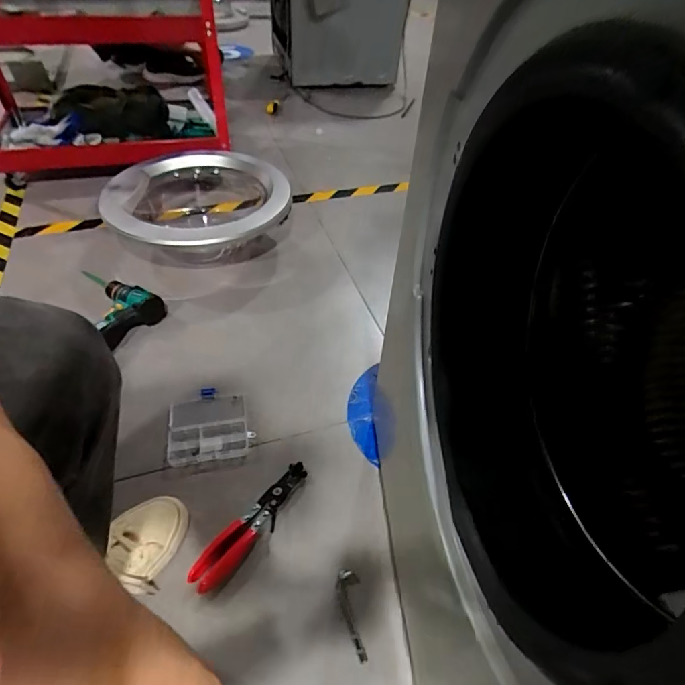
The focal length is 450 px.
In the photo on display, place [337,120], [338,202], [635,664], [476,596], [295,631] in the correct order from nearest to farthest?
[635,664], [476,596], [295,631], [338,202], [337,120]

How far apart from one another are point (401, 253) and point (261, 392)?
390 millimetres

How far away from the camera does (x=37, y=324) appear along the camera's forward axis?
12.22 inches

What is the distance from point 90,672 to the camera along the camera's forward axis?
0.156 meters

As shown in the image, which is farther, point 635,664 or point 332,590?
point 332,590

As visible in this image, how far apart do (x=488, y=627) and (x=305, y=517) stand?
362mm

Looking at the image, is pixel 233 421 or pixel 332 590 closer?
pixel 332 590

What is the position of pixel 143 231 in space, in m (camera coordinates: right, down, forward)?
(-0.409, -0.228, 0.930)

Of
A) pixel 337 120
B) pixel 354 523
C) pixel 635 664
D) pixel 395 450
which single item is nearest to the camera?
pixel 635 664

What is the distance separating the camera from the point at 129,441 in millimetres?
738

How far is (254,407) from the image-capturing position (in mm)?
811

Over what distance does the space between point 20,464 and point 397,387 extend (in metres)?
0.647

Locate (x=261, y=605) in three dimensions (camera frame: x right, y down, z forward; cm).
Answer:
(-10.7, 34.9, 60.1)

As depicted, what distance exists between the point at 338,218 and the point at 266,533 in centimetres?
87.7

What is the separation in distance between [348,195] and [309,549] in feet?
3.229

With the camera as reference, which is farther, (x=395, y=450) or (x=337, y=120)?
(x=337, y=120)

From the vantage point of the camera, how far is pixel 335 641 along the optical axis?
0.571 m

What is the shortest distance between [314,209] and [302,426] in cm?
71.9

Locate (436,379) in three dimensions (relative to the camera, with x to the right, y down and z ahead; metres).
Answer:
(0.096, 0.037, 0.460)

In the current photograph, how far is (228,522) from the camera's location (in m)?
0.660

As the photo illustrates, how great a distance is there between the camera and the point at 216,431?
0.760m

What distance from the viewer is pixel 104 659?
160mm

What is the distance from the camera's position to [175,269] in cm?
103.8
